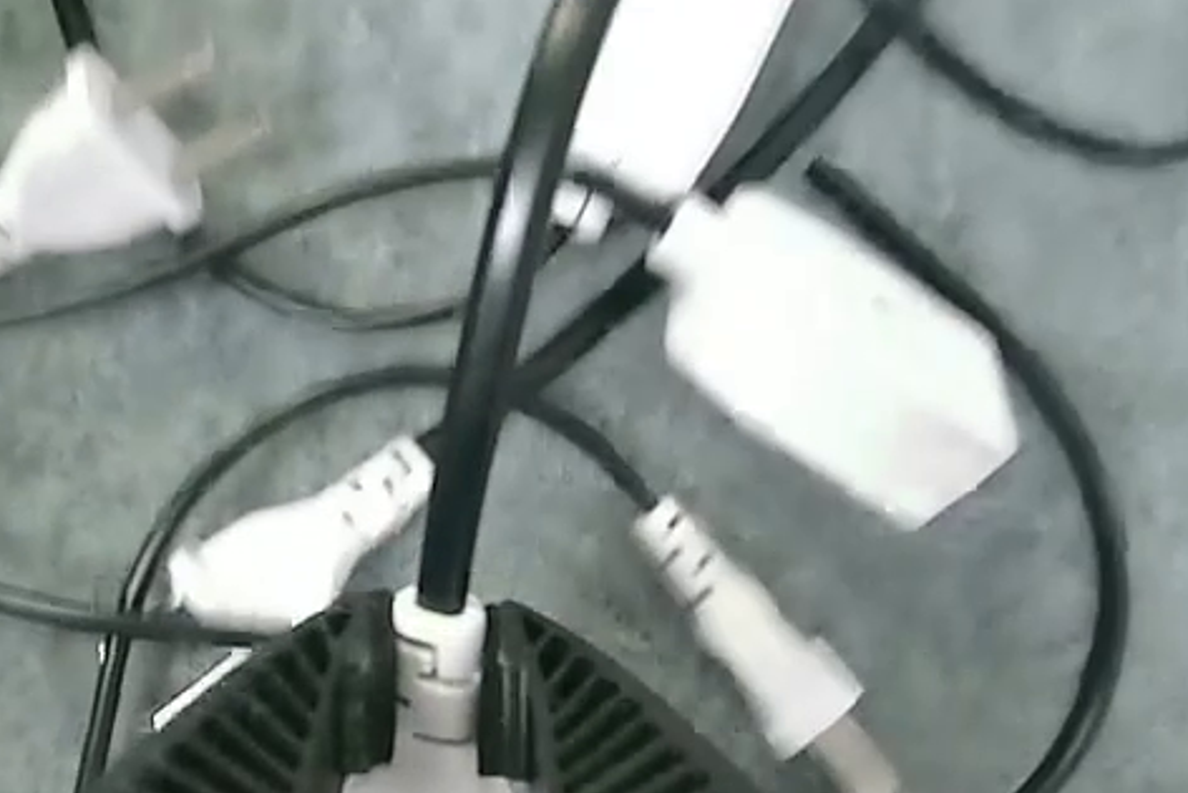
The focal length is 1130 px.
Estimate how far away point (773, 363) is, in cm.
15.8
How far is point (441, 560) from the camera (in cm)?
11.9
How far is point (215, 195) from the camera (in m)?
0.169
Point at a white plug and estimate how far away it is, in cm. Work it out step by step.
Location: (836, 361)
Edge pixels: (663, 238), (992, 470)
Span in pixels = √((992 - 663)² + (470 - 238)²) = 403 px
Physical span ≈ 5.7 cm
Depth = focal length · physical span / span in pixels = 1130 · 5.7 / 403 = 16.0 cm
